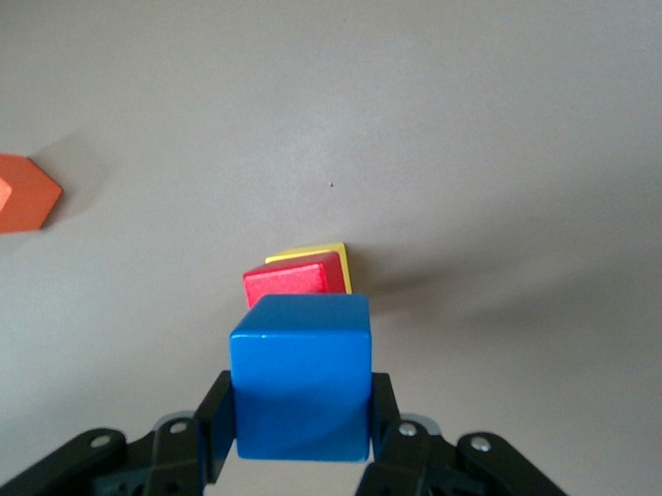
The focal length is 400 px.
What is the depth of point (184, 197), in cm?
33.8
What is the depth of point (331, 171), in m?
0.313
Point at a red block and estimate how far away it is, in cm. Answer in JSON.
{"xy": [295, 282], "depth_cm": 21.5}
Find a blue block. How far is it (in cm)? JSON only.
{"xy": [301, 377], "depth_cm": 13.5}
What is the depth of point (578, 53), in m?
0.272
